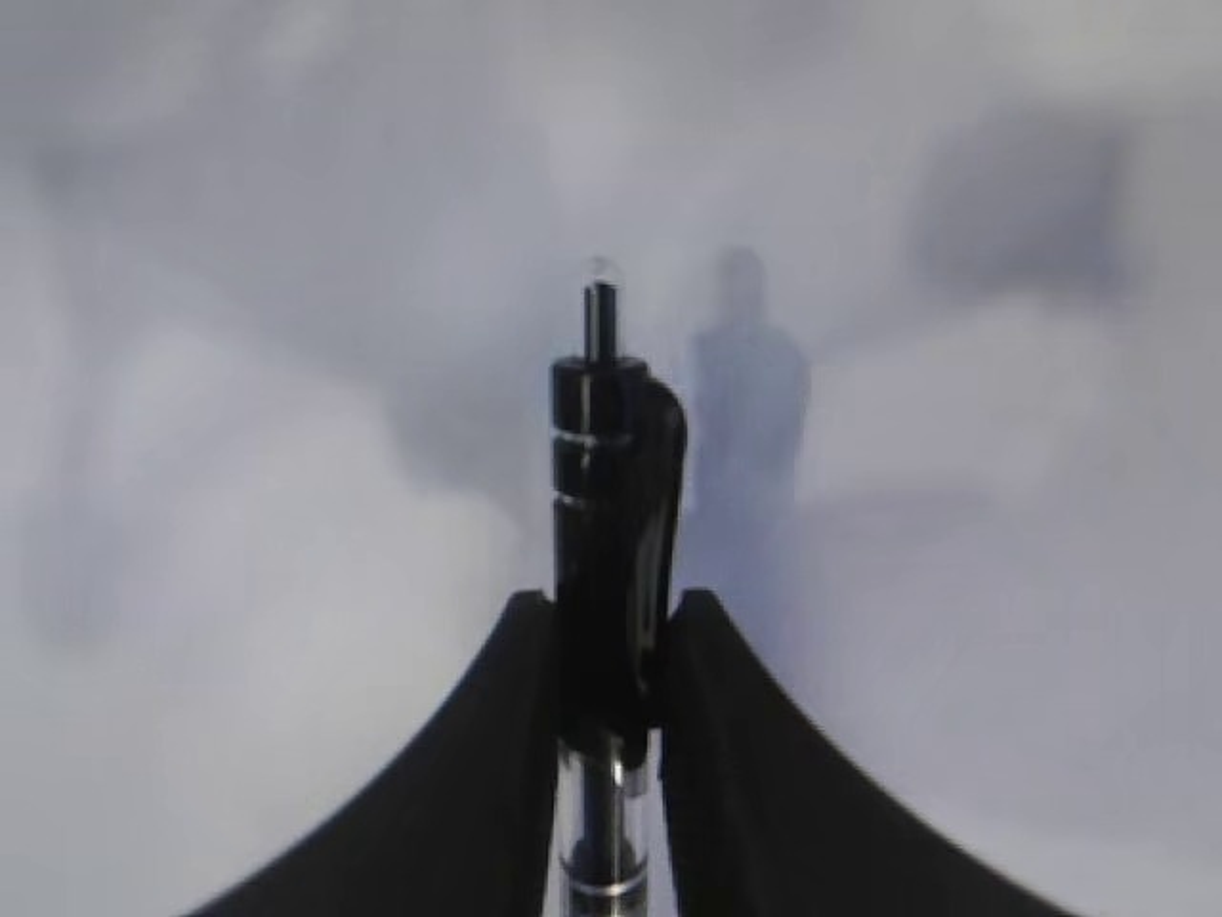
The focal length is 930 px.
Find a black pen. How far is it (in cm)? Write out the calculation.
Pixel: (608, 480)
Edge pixels: (554, 599), (669, 596)
Size in pixels = sqrt((669 - 554)^2 + (599 - 596)^2) = 115 px
Physical size: about 1.4 cm
Depth = focal length * physical size / size in pixels = 930 * 1.4 / 115 = 11.3 cm
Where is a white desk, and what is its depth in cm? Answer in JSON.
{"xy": [231, 480], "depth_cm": 14.5}
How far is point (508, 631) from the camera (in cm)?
10.3
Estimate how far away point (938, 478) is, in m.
0.15
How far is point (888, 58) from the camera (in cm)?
13.2
